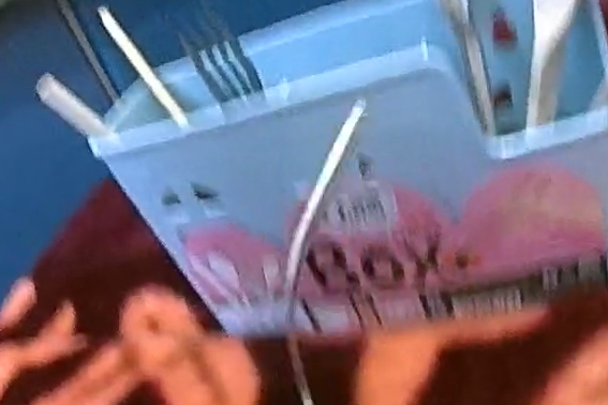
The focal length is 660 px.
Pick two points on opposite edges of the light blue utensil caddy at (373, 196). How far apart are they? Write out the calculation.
True size ≈ 12.8 cm
Endpoints: (328, 7), (404, 321)
Apparent size = sqrt((404 - 328)^2 + (321 - 7)^2) = 323 px
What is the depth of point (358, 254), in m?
0.237
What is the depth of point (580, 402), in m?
0.190
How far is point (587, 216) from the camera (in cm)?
20.8
